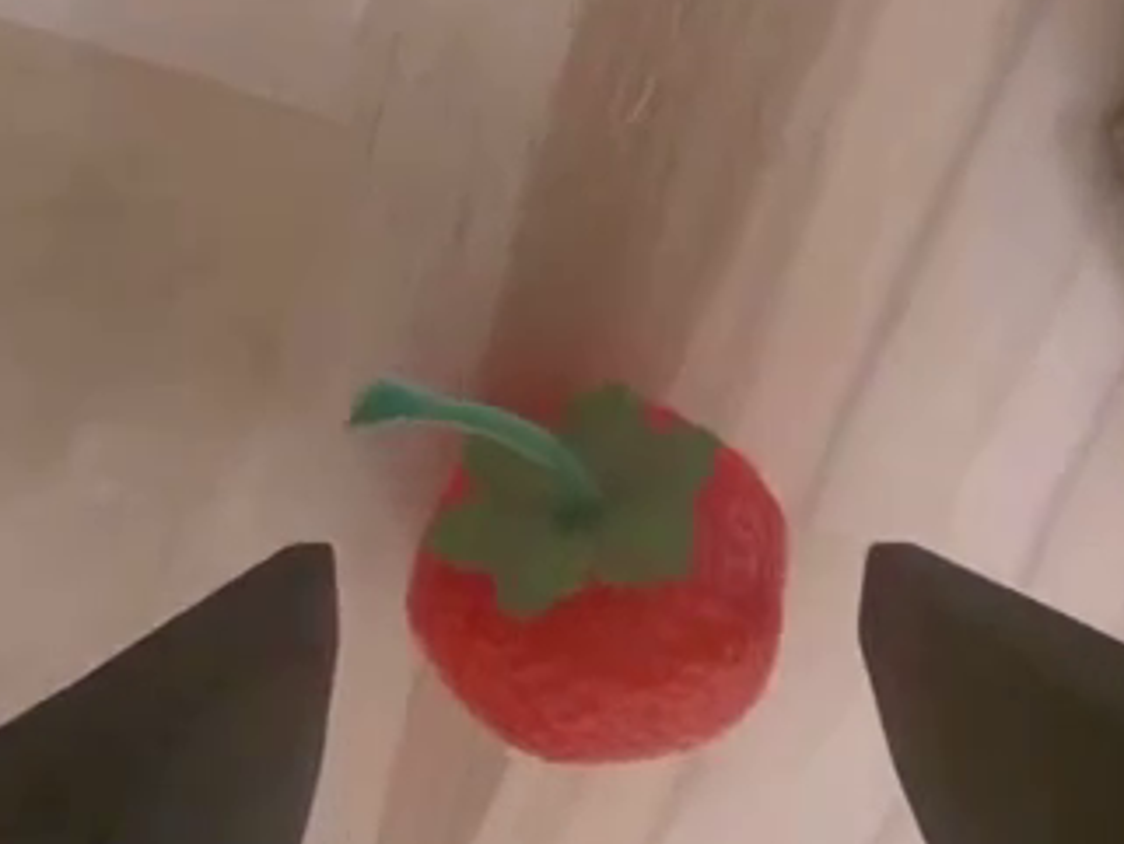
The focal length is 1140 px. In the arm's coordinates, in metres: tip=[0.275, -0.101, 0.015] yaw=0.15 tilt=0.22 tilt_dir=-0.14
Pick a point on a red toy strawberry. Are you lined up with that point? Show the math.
Red toy strawberry: at (600, 558)
Where the gripper would land: (618, 578)
Offset right in the picture ≈ -0.003 m
Offset up in the picture ≈ 0.003 m
Picture right, in the arm's axes = (cos(yaw), sin(yaw)) = (cos(0.15), sin(0.15)) = (0.989, 0.149)
Picture up, in the arm's axes = (-sin(yaw), cos(yaw)) = (-0.149, 0.989)
Move = offset right × picture right + offset up × picture up = -0.003 × (0.989, 0.149) + 0.003 × (-0.149, 0.989) = (-0.003, 0.003) m
Target = tip + move = (0.275, -0.101) + (-0.003, 0.003) = (0.272, -0.098) m
Distance to move = √((-0.003)² + 0.003²) = 0.004 m
Lined up (within 0.02 m)? 0.004 < 0.02, so yes
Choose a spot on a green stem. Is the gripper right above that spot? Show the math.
Green stem: at (453, 411)
Where the gripper would land: (618, 578)
Offset right in the picture ≈ -0.015 m
Offset up in the picture ≈ 0.017 m
Picture right, in the arm's axes = (cos(yaw), sin(yaw)) = (cos(0.15), sin(0.15)) = (0.989, 0.149)
Picture up, in the arm's axes = (-sin(yaw), cos(yaw)) = (-0.149, 0.989)
Move = offset right × picture right + offset up × picture up = -0.015 × (0.989, 0.149) + 0.017 × (-0.149, 0.989) = (-0.017, 0.015) m
Target = tip + move = (0.275, -0.101) + (-0.017, 0.015) = (0.258, -0.086) m
Distance to move = √((-0.017)² + 0.015²) = 0.023 m
Lined up (within 0.02 m)? 0.023 ≥ 0.02, so no
